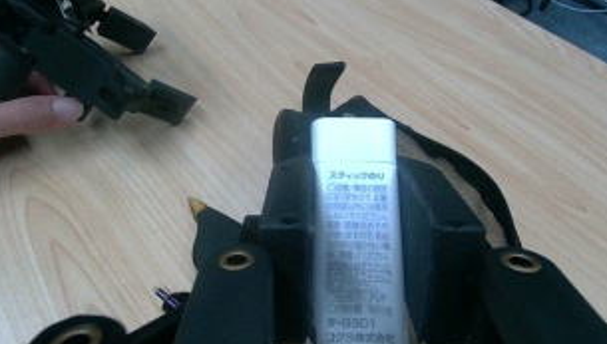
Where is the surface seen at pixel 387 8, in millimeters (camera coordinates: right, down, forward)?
(86, -167, 443)

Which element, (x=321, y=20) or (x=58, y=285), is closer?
(x=58, y=285)

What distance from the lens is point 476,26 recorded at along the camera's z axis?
433 millimetres

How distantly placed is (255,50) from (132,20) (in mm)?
102

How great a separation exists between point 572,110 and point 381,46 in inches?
6.82

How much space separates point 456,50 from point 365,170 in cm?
34.9

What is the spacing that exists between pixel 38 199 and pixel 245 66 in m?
0.186

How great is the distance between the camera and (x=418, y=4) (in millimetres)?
453

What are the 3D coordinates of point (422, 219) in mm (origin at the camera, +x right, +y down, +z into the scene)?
(22, 9, 81)

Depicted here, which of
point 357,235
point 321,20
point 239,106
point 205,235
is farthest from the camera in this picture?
point 321,20

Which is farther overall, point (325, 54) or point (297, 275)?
point (325, 54)

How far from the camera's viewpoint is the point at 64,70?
0.247 m

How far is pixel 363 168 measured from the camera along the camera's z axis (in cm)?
10.4

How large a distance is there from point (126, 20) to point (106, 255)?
0.193 metres

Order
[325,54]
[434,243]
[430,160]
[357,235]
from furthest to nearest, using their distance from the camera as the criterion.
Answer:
[325,54] > [430,160] > [357,235] > [434,243]

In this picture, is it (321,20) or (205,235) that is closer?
(205,235)

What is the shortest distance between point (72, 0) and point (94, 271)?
0.514 feet

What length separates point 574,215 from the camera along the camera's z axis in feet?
0.957

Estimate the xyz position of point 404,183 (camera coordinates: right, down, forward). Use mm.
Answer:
(22, 3, 95)

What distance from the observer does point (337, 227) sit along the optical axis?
9.5 centimetres

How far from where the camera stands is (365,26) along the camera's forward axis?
0.419 meters

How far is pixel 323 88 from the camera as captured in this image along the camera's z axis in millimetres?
253

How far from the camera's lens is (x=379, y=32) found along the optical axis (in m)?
0.414
